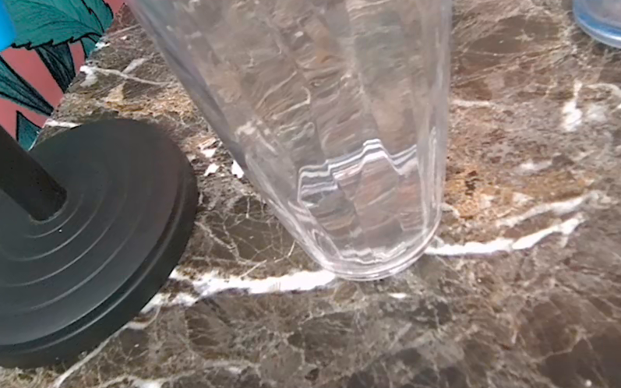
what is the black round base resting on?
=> the black round base is resting on the brown marbled surface.
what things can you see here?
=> a clear tumbler, a black round-based stand, part of a bluish clear item, a leaf-patterned background and a marbled countertop
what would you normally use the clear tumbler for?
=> holding drinks
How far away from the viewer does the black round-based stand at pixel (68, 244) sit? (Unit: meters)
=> about 0.224 meters
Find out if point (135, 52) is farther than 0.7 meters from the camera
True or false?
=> false
